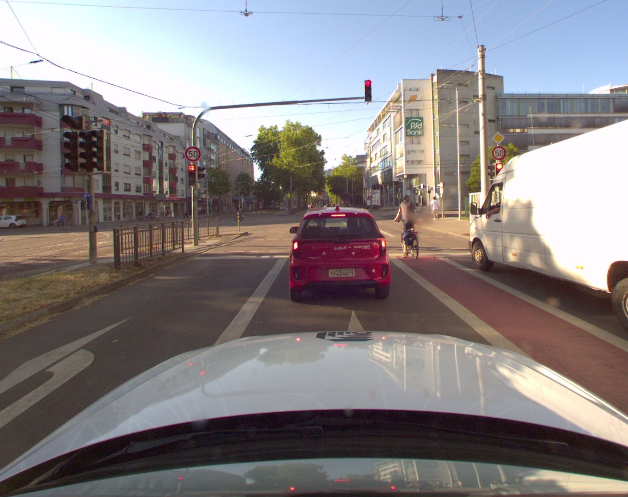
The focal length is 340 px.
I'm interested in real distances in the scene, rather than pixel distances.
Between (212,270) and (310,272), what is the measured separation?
405 cm

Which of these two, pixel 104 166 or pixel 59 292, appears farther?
pixel 104 166

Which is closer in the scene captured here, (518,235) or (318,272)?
(318,272)

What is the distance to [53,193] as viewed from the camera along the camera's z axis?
42714 millimetres

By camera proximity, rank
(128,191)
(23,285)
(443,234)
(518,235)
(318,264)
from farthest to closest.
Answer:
(128,191) > (443,234) > (23,285) > (518,235) > (318,264)

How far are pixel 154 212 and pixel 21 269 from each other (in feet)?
191

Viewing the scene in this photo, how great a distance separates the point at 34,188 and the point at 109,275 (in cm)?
4498

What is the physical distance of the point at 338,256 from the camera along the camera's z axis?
17.2 feet

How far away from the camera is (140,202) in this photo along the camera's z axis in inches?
2327

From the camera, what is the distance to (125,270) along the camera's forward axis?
26.9 ft

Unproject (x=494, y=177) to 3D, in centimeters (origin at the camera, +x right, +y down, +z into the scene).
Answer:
(388, -148, 688)

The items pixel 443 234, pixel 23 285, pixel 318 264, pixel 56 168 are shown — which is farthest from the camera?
pixel 56 168

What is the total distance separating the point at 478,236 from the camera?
760 centimetres

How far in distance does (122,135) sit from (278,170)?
2474cm

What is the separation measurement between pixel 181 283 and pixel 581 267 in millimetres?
6888

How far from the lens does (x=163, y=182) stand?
67573 mm

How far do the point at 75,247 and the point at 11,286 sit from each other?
35.8 ft

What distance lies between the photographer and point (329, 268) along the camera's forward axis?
17.2ft

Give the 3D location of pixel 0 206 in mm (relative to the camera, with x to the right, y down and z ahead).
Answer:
(-39484, -5572, 46219)

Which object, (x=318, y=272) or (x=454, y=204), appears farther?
(x=454, y=204)

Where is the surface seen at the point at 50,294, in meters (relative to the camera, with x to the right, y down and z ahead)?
(-4.14, 0.67, 5.91)

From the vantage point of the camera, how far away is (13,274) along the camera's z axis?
9.64 meters

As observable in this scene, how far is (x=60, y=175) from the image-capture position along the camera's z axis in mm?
42892
